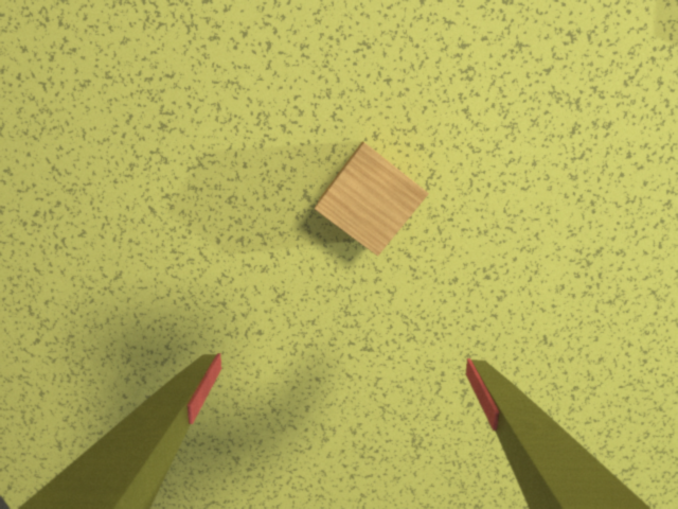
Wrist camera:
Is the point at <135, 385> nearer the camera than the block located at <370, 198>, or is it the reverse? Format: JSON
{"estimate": "block located at <370, 198>"}

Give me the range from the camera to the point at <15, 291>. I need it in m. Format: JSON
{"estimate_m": 0.297}

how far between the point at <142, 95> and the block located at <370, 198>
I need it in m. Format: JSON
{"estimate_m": 0.152}

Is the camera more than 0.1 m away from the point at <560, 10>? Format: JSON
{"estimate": true}

